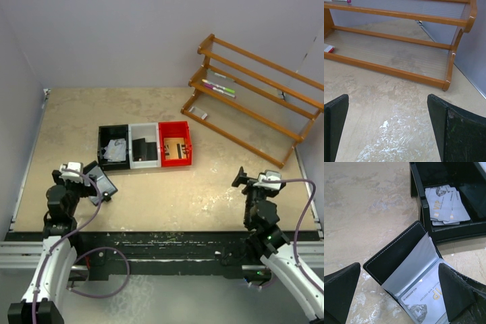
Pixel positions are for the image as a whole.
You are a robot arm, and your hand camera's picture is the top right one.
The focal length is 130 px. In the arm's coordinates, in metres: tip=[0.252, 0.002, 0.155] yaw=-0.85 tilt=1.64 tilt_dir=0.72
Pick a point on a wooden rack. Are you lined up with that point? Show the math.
Wooden rack: pixel (379, 69)
Where the gripper would land if lowered straight down: (392, 142)
Error right in the image ≈ -0.029 m
Error up in the image ≈ 0.192 m
Image right, in the arm's axes = (cos(yaw), sin(yaw)) = (cos(-0.85), sin(-0.85)) = (0.660, -0.751)
Image up, in the arm's axes = (-sin(yaw), cos(yaw)) = (0.751, 0.660)
Move = error right * image right + error up * image up = -0.029 * (0.660, -0.751) + 0.192 * (0.751, 0.660) = (0.125, 0.148) m
Target = tip + move = (0.252, 0.002) + (0.125, 0.148) = (0.377, 0.150) m
Distance to move = sqrt(0.125^2 + 0.148^2) = 0.194 m
Lined up (within 0.02 m)? 0.194 >= 0.02, so no
